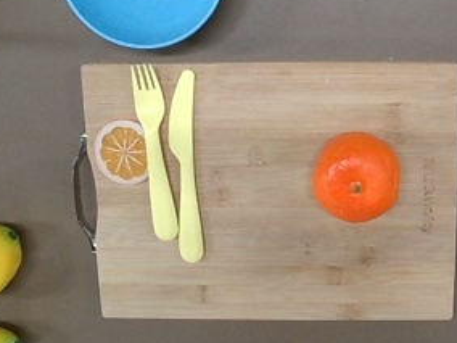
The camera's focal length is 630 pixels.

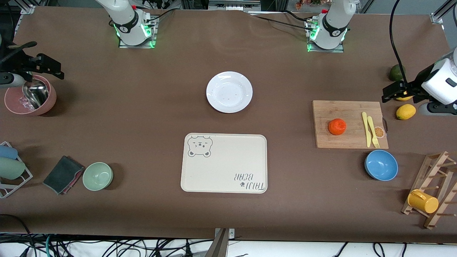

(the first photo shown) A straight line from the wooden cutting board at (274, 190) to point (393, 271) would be 132mm long.
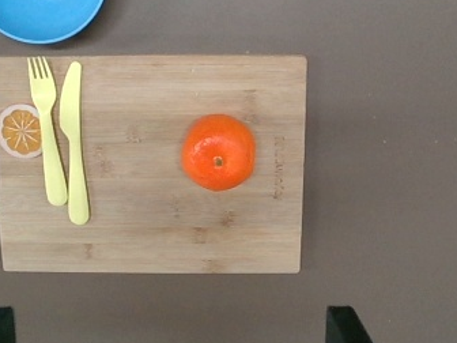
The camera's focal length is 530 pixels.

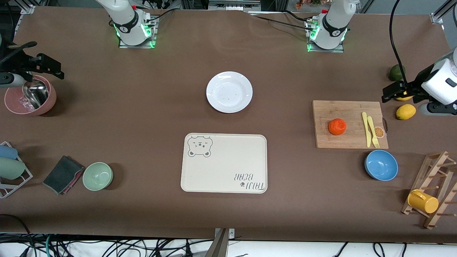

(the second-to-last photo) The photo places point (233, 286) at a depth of 613mm.
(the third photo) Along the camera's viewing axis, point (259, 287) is 614mm out.
